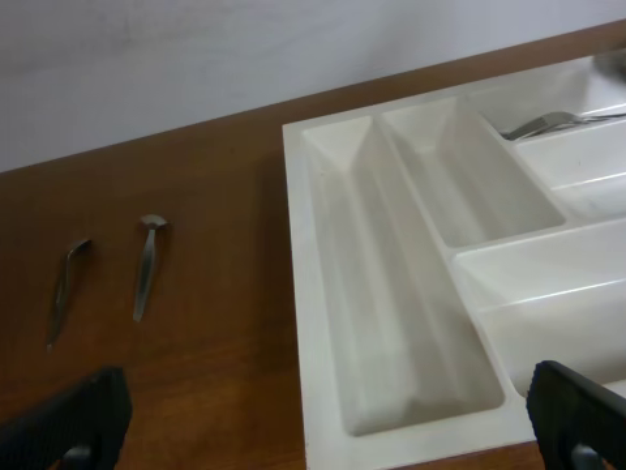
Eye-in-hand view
**Question:** The point at (592,441) and the point at (38,210): how much farther off is the second one? Round it. Use a full sentence.
**Answer:** From the camera, the point at (38,210) is more distant than the point at (592,441) by 44 cm.

**Question:** The point at (618,274) and the point at (119,56): how much farther off is the second one? Round it. Use a full sentence.
**Answer:** From the camera, the point at (119,56) is more distant than the point at (618,274) by 30 cm.

**Question:** The point at (43,432) and the point at (403,116): how much farther off is the second one? Round it. Use a full sentence.
**Answer:** From the camera, the point at (403,116) is more distant than the point at (43,432) by 34 cm.

